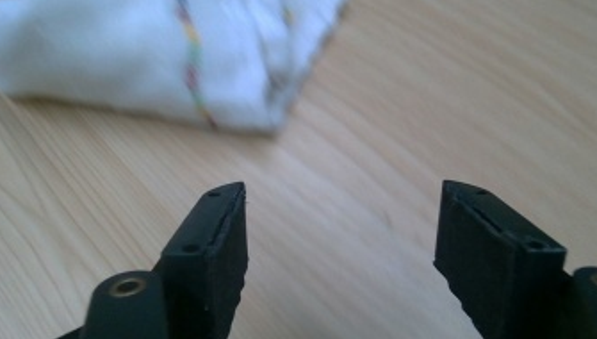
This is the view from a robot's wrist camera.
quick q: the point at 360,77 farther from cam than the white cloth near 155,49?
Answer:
yes
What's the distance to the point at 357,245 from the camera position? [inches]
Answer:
6.4 in
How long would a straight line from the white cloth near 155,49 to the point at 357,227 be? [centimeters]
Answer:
12.4 cm
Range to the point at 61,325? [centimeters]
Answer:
14.0 cm
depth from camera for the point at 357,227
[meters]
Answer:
0.168 m
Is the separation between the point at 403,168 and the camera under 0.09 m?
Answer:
no
